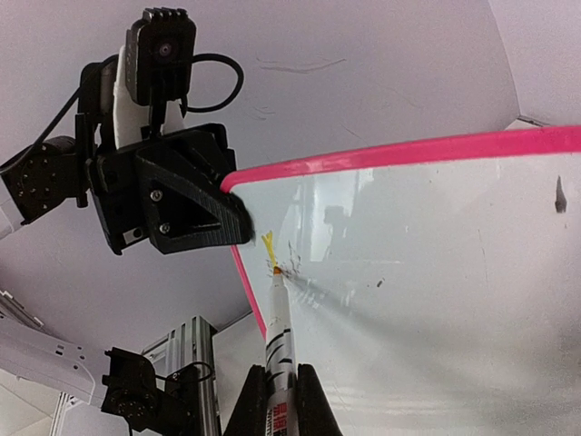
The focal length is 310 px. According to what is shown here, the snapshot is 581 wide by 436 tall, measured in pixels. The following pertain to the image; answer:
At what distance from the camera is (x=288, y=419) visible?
0.07 meters

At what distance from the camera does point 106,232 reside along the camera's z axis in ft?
0.59

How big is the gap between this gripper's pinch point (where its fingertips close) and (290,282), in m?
0.05

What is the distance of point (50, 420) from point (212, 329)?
1.52m

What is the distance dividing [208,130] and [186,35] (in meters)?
0.07

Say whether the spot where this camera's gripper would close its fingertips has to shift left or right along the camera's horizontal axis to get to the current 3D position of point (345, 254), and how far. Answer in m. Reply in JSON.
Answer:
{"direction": "right", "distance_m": 0.019}

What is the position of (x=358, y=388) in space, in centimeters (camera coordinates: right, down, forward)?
(3.5, 8.0, 13.0)

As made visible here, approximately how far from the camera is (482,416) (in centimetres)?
8.1

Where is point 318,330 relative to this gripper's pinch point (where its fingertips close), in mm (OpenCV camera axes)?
(13, 0, 42)

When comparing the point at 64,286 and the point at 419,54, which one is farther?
the point at 64,286

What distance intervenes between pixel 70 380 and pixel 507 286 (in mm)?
408

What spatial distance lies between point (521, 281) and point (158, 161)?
0.536 feet

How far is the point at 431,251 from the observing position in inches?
3.09

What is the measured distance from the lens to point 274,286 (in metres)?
0.13

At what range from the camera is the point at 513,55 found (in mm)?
417

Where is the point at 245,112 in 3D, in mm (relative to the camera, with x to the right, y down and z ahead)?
(-52, -143, 403)

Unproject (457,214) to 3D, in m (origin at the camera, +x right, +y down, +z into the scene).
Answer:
(0.042, -0.001, 0.069)

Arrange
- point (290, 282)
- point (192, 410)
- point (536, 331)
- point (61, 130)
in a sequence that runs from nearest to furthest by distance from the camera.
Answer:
point (536, 331) < point (290, 282) < point (61, 130) < point (192, 410)

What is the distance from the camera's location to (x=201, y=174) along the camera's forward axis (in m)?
0.15

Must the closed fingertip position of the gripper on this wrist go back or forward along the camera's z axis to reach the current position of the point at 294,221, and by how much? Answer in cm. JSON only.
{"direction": "forward", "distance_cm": 2.4}

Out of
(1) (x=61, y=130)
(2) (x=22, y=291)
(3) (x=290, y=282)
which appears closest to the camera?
(3) (x=290, y=282)

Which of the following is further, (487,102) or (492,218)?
(487,102)

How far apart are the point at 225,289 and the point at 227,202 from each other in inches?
16.23

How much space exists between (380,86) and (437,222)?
16.35 inches

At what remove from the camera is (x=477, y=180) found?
0.201 ft

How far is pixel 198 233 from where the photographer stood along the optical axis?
162 millimetres

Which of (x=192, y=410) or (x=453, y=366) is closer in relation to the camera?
(x=453, y=366)
